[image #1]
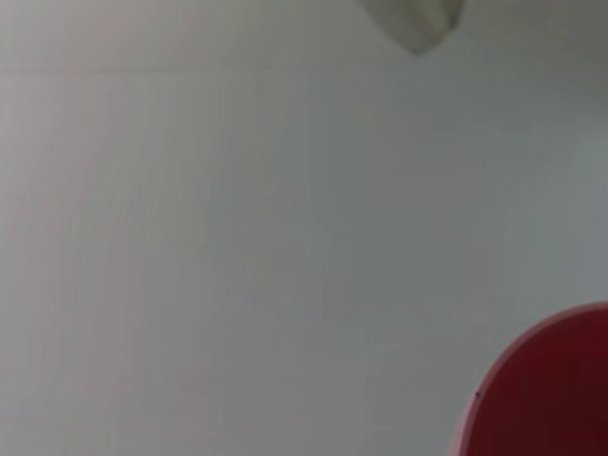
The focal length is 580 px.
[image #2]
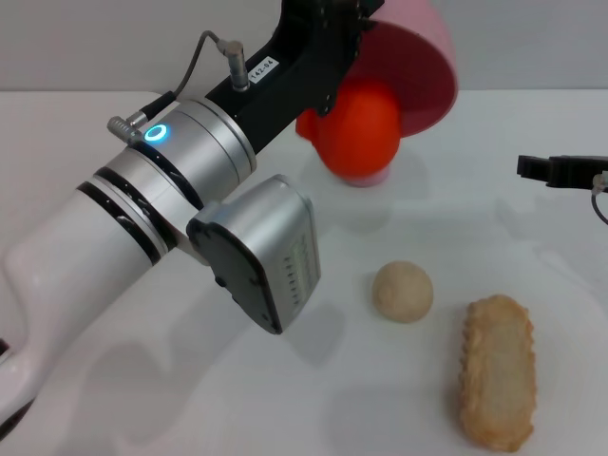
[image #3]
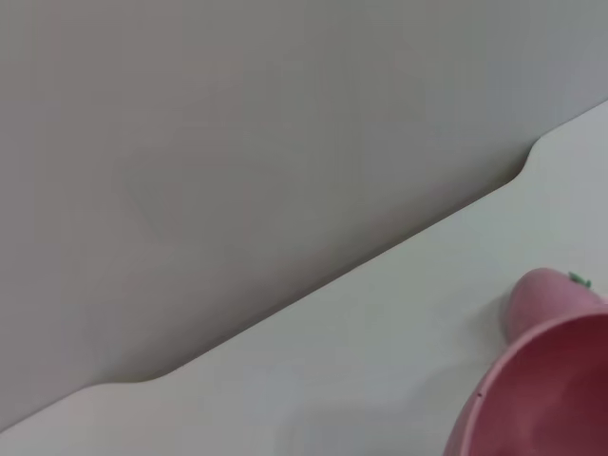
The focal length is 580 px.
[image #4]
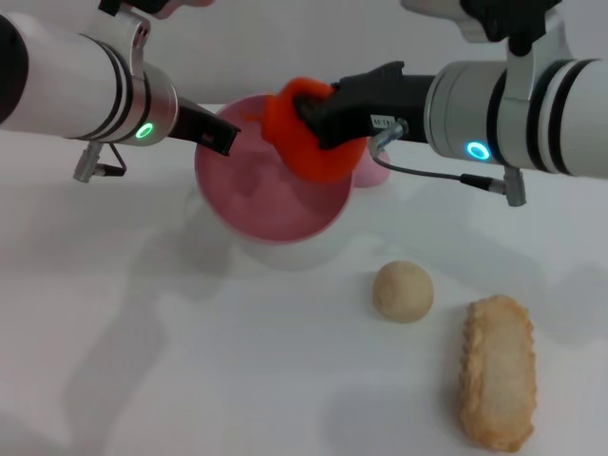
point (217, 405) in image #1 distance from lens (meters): 0.504
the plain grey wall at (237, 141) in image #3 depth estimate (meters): 0.333
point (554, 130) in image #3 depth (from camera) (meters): 0.499
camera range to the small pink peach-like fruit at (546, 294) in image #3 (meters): 0.343
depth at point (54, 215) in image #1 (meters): 0.613
